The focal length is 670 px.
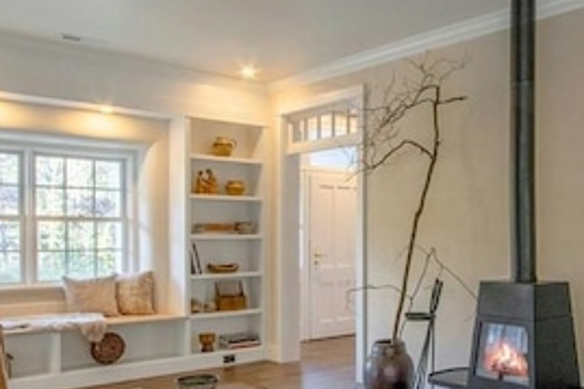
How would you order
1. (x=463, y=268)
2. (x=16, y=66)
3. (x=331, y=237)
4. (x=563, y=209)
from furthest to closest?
1. (x=331, y=237)
2. (x=16, y=66)
3. (x=463, y=268)
4. (x=563, y=209)

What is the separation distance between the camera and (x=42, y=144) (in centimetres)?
643

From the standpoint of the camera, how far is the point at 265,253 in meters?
6.86

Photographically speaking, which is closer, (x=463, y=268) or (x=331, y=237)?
(x=463, y=268)

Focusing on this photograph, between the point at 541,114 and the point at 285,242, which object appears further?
the point at 285,242

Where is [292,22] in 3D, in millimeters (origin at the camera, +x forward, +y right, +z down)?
(4964, 36, -1212)

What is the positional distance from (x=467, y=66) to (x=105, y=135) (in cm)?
339

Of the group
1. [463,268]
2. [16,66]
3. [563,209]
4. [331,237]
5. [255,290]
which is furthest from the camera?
[331,237]

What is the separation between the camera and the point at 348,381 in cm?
569

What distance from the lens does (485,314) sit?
376cm

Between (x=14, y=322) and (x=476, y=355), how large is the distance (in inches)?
144

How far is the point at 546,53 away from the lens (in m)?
4.13

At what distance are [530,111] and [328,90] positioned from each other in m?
2.69

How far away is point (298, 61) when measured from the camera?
606cm

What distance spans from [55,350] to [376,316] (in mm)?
2546

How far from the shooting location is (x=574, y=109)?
3.94 m

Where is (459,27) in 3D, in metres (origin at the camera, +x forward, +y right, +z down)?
(4.73, 1.20, -1.20)

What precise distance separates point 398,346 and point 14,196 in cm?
364

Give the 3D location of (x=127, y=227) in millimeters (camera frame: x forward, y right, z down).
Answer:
(6815, -1472, 321)

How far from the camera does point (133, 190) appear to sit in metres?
6.85

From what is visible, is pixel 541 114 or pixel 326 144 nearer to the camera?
pixel 541 114

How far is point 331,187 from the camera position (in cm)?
841

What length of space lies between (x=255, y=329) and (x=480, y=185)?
3.14 meters
